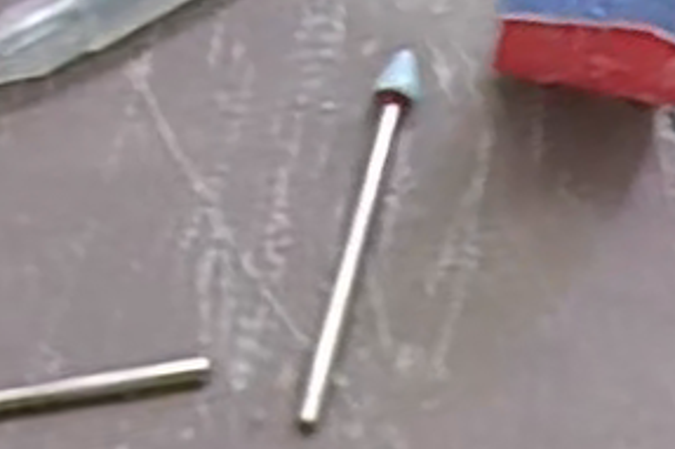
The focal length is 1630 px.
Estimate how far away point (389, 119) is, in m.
0.164
